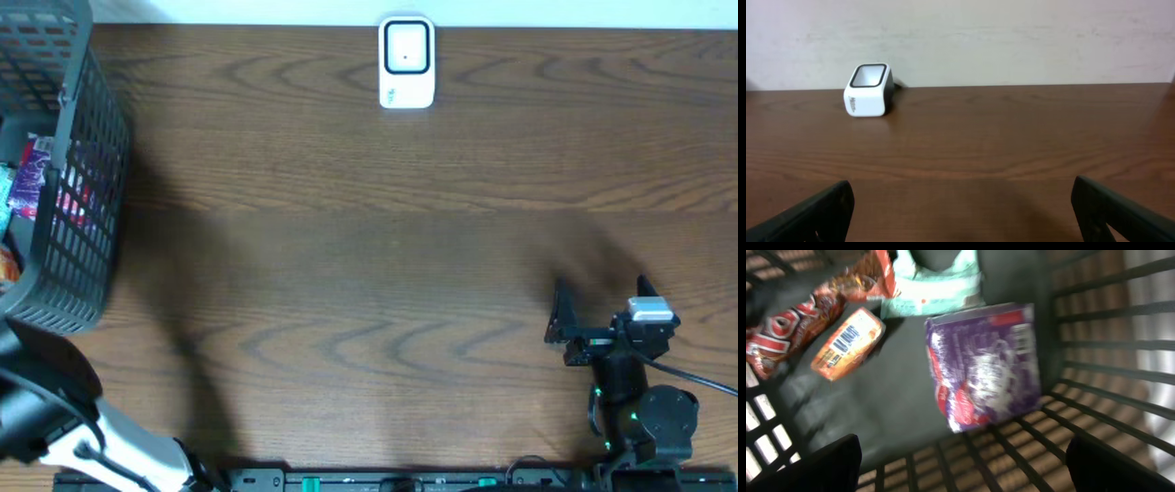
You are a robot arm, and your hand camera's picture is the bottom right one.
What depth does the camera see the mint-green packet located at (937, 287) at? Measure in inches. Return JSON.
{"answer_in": 9.0}

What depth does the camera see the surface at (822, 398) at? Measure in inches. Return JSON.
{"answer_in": 9.9}

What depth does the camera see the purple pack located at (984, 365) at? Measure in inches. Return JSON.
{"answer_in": 9.2}

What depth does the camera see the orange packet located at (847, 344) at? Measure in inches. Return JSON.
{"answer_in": 8.0}

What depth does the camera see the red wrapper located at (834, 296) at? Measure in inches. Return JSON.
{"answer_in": 8.2}

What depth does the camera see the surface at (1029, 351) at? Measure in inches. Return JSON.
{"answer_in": 9.7}

